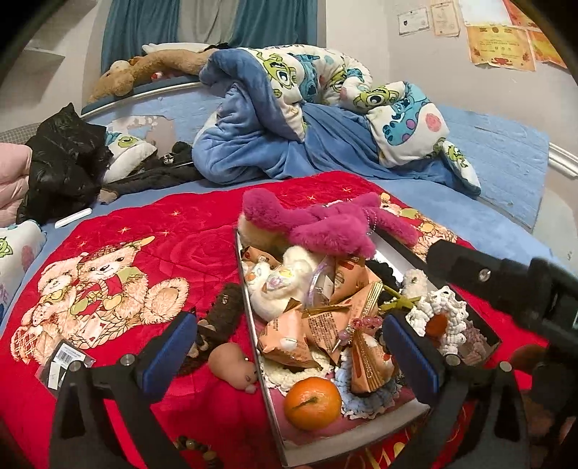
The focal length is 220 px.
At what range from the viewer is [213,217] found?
45.6cm

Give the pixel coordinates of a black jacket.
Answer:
(61, 162)

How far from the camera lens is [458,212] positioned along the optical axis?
0.490 metres

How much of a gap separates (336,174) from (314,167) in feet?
0.362

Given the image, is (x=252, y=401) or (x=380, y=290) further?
(x=380, y=290)

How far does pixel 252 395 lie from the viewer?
0.150 m

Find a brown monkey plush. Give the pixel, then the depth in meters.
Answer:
(220,310), 0.206 meters

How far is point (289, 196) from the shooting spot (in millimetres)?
547

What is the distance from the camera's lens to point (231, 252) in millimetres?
342

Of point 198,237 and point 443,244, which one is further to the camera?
point 198,237

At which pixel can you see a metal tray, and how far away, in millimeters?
(252, 324), 176 millimeters

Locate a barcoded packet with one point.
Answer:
(65, 360)

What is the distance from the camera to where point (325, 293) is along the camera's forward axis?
0.672ft

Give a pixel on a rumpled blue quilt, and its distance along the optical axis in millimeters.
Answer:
(289,137), 738 millimeters

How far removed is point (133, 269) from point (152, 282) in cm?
6.6

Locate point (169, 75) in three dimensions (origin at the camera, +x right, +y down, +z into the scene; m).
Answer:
(-0.635, -0.916, 0.771)

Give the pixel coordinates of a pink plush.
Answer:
[318,224]

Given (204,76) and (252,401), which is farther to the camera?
(204,76)

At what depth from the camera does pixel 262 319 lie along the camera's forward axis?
201 mm

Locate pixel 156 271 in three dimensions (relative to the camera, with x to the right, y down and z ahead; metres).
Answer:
(-0.203, 0.037, 0.292)

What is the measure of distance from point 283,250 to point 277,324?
5.50 inches

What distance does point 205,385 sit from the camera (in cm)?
15.5

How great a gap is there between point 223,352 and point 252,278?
7.6 cm
